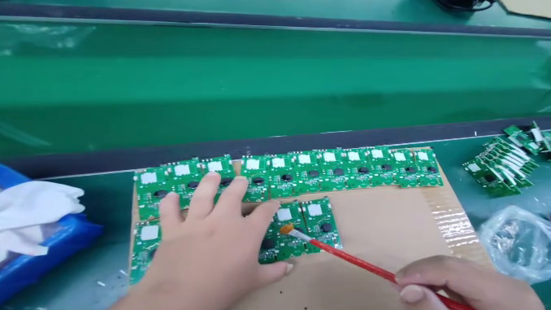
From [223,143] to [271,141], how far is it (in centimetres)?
6.1

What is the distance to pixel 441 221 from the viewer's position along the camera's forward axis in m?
0.27

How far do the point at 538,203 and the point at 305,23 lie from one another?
57.2 cm

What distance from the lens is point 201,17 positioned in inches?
19.45

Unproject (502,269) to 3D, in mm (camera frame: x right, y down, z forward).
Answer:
(255, 171, 234)

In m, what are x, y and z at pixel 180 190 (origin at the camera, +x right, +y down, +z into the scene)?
(-0.094, 0.049, 0.286)

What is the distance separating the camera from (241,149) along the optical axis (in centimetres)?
34.5

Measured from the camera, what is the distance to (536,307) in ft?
0.34

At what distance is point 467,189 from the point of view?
0.33 meters

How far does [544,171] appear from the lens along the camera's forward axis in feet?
1.12

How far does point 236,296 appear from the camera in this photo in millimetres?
177

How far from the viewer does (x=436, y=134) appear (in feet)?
1.20

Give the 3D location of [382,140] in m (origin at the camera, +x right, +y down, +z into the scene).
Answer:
(0.159, -0.029, 0.357)

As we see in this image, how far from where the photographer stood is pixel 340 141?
35.1 cm
